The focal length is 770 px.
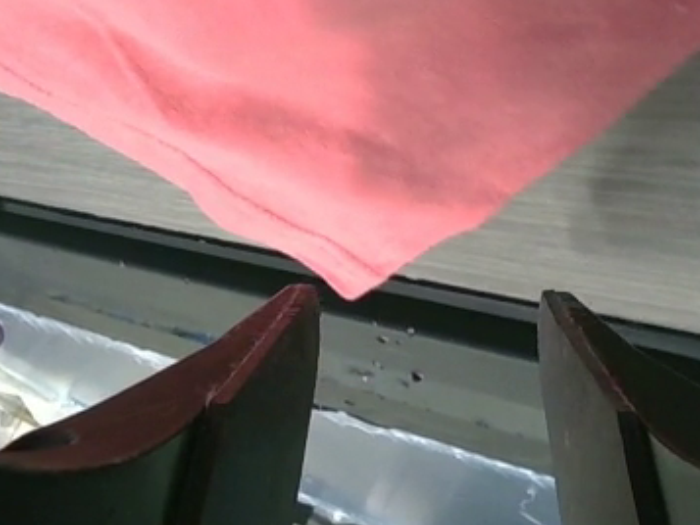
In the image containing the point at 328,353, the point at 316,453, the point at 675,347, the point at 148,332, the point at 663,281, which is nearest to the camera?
the point at 663,281

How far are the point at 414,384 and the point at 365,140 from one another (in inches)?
6.20

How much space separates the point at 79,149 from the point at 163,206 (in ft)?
0.09

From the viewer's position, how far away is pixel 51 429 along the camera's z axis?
0.267 feet

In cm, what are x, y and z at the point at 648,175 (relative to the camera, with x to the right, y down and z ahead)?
(5.0, -1.4, 12.3)

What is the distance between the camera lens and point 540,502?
1.188 feet

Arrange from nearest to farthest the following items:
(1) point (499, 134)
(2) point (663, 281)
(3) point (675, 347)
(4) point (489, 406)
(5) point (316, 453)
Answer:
(1) point (499, 134)
(2) point (663, 281)
(3) point (675, 347)
(4) point (489, 406)
(5) point (316, 453)

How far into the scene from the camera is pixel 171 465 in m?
0.07

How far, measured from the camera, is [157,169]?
20.5cm

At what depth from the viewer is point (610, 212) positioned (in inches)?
5.41

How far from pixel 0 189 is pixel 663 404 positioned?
0.907 feet

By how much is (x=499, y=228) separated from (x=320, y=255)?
5.9 cm

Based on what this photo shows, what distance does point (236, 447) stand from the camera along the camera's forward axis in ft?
0.30

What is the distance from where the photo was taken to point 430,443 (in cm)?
35.0

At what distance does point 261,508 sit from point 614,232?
0.267 feet

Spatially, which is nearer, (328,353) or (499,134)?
(499,134)

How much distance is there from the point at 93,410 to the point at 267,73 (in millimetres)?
75

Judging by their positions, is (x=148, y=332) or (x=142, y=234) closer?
(x=142, y=234)

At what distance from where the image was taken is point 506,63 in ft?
0.37

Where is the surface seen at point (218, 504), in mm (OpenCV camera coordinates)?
(-14, 26, 87)

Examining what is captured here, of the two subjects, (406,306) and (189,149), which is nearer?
(189,149)

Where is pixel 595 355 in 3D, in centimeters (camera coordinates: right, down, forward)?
(3.3, 1.3, 10.3)

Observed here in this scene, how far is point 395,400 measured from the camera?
311mm
